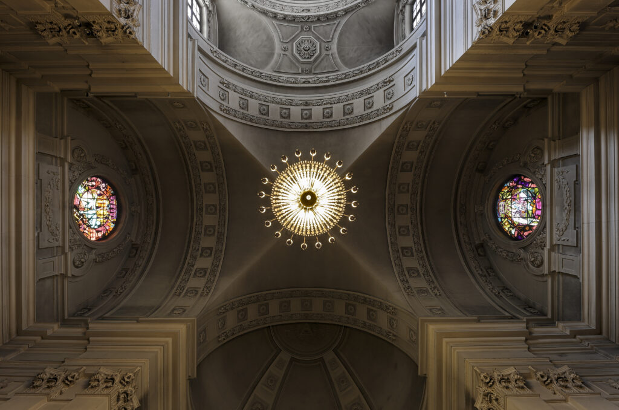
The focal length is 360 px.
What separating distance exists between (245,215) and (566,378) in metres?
8.37

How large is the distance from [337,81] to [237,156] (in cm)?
366

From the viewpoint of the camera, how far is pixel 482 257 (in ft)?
34.8

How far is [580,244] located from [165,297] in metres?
10.3

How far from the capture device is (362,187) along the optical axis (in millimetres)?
10656

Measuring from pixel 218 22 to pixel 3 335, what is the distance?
9.84 meters

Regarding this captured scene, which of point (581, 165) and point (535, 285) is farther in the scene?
point (535, 285)

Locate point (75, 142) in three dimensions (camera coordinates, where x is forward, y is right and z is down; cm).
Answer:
(886, -580, -155)

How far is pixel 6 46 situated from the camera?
6230mm

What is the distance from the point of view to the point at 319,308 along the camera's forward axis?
1145 cm

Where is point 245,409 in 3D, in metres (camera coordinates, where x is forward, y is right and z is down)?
(10.98, -1.98, 6.29)

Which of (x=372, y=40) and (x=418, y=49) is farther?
(x=372, y=40)

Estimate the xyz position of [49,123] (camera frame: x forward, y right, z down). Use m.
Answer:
(8.13, -5.91, -1.85)

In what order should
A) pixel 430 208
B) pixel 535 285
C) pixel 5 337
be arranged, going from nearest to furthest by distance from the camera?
pixel 5 337
pixel 535 285
pixel 430 208

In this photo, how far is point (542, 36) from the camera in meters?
5.82

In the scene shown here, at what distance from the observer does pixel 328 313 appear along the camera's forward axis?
11.4 metres

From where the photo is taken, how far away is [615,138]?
7051mm

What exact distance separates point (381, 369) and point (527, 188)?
22.2ft

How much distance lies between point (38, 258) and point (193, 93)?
4993 millimetres

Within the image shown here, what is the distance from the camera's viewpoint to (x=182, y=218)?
35.4 ft

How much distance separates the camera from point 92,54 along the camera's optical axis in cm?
644

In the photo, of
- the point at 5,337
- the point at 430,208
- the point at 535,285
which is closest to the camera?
the point at 5,337
